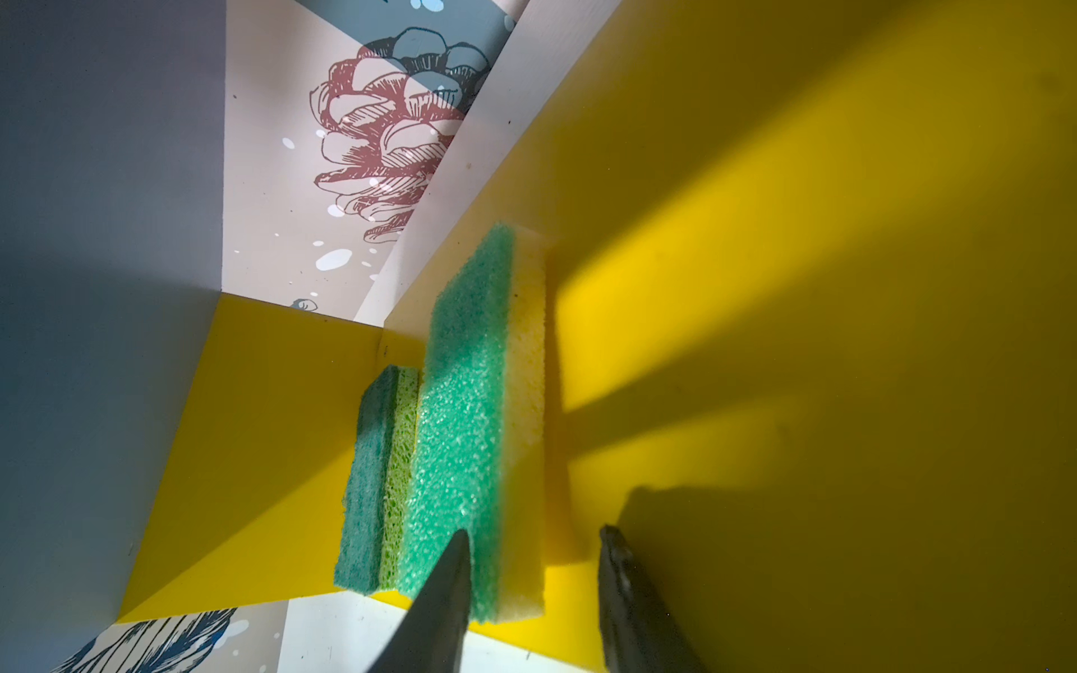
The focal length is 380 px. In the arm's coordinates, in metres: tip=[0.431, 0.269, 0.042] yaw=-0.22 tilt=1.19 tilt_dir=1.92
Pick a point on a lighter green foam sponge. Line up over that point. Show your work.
Lighter green foam sponge: pixel (376, 496)
Spot straight below the gripper: (588, 546)
Error right in the image: about -0.147 m
Error up in the image: about 0.016 m
Image right, in the arm's axes = (cos(yaw), sin(yaw)) = (cos(-0.22), sin(-0.22)) = (0.976, -0.218)
Image up, in the arm's axes = (-sin(yaw), cos(yaw)) = (0.218, 0.976)
Move = error right * image right + error up * image up = -0.147 * (0.976, -0.218) + 0.016 * (0.218, 0.976) = (-0.140, 0.048) m
Target = tip + move = (0.431, 0.269) + (-0.140, 0.048) = (0.291, 0.317) m
Length of the move = sqrt((-0.140)^2 + 0.048^2) = 0.148 m
Lined up before moving (within 0.02 m)? 0.148 >= 0.02, so no
